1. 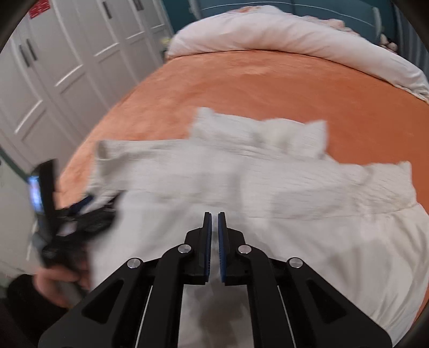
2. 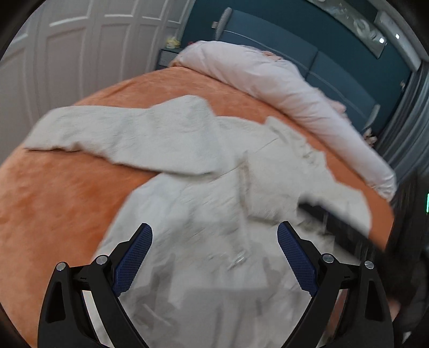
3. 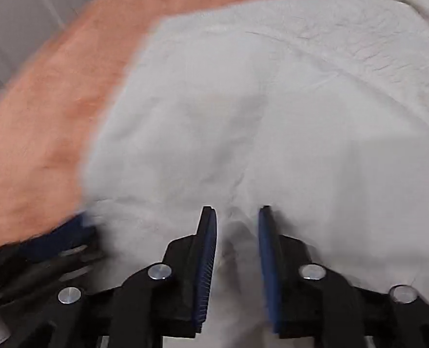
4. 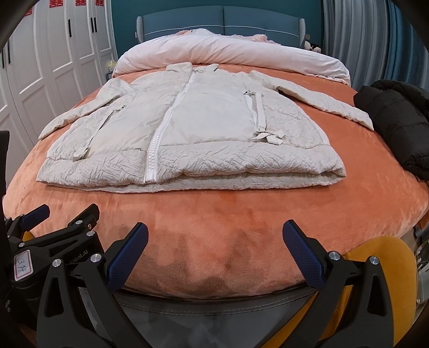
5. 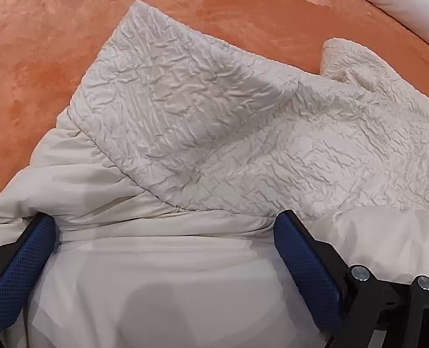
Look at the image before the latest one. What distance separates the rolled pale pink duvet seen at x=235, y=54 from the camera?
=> The camera depth at the rolled pale pink duvet seen at x=235, y=54 is 755 mm.
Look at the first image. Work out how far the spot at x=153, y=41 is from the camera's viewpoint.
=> The distance from the camera to the spot at x=153, y=41 is 1169 mm.
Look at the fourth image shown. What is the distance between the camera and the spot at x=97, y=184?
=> The spot at x=97, y=184 is at a depth of 182 mm.
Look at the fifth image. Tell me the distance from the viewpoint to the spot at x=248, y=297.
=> Seen from the camera, the spot at x=248, y=297 lies at a depth of 106 mm.
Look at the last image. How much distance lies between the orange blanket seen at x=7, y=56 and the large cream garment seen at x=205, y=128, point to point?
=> Going straight from the orange blanket seen at x=7, y=56 to the large cream garment seen at x=205, y=128 covers 201 mm.
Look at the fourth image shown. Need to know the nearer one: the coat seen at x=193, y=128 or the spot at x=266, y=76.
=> Comparing the coat seen at x=193, y=128 and the spot at x=266, y=76, the smaller distance from the camera belongs to the coat seen at x=193, y=128.
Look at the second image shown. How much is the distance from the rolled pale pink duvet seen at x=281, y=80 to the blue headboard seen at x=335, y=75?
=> The direct distance between the rolled pale pink duvet seen at x=281, y=80 and the blue headboard seen at x=335, y=75 works out to 1038 mm.
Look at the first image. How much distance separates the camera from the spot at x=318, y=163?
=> The camera sees the spot at x=318, y=163 at a depth of 160 mm.
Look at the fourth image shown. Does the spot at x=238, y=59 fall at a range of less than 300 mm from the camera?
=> No
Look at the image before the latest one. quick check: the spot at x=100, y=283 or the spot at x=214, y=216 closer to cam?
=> Of the spot at x=100, y=283 and the spot at x=214, y=216, the lower depth value goes to the spot at x=100, y=283.
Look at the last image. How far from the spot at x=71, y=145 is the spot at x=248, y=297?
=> The Euclidean distance from the spot at x=248, y=297 to the spot at x=71, y=145 measures 105 mm.
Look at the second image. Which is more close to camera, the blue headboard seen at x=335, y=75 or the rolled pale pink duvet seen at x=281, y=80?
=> Of the blue headboard seen at x=335, y=75 and the rolled pale pink duvet seen at x=281, y=80, the lower depth value goes to the rolled pale pink duvet.
